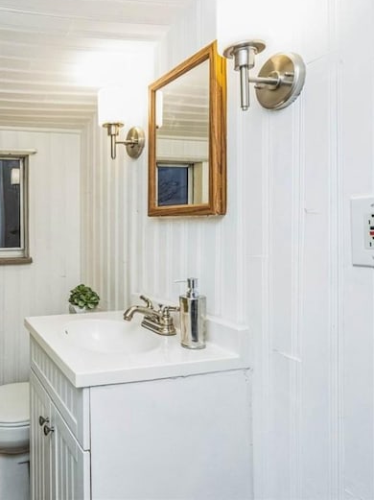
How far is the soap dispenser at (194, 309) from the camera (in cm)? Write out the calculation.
Opposite edges: (191, 277), (192, 349)
Real size ≈ 20.8 cm
Size in the image = √((192 - 191)² + (349 - 277)²) = 72 px
Focal length ≈ 500 px
Distance from the camera = focal length × real size / size in the image = 500 × 20.8 / 72 = 144.4 cm
